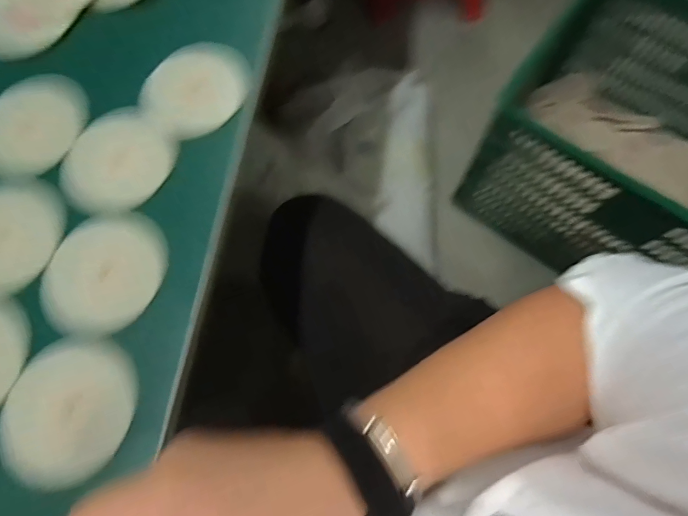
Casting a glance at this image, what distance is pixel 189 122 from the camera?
35.4cm

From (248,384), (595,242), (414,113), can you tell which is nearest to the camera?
(248,384)

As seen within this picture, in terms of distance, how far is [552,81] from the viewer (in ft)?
3.455

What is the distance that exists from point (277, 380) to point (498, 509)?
12.39 inches

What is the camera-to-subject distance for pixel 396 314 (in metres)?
0.488

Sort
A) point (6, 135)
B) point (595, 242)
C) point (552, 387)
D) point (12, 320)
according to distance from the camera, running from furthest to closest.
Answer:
point (595, 242), point (6, 135), point (12, 320), point (552, 387)

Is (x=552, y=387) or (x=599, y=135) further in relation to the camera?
(x=599, y=135)

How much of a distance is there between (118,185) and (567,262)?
3.187ft

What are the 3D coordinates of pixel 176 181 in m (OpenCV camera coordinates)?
(-0.141, -0.065, 0.345)

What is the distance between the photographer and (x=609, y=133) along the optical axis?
1051mm

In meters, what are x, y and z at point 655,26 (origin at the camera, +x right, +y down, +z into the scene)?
(0.668, -0.496, 0.880)

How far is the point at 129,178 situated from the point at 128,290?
9.3cm

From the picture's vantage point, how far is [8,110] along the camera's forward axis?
352 mm

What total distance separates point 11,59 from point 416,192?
2.608ft

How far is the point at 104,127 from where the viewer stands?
35.3cm

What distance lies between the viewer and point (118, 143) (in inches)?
13.66

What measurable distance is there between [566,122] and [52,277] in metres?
1.178

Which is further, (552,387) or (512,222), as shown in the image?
(512,222)

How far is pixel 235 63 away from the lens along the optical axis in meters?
0.371

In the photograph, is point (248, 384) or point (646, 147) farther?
point (646, 147)

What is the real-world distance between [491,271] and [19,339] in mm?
959

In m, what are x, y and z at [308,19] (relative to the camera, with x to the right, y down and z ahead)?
(-0.113, -0.750, 1.294)

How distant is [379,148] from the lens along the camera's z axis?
38.30 inches
